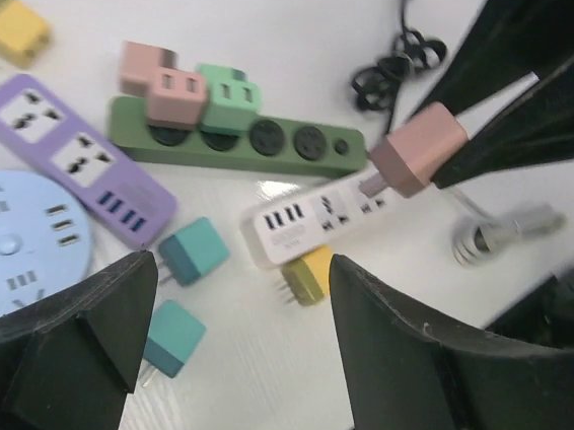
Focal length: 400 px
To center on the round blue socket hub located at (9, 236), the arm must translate left.
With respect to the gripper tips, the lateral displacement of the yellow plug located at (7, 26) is nineteen centimetres left.
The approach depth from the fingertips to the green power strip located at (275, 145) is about twenty centimetres.
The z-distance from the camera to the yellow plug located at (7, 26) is thirty-one centimetres.
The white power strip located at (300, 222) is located twenty-one centimetres from the end effector's fingertips.
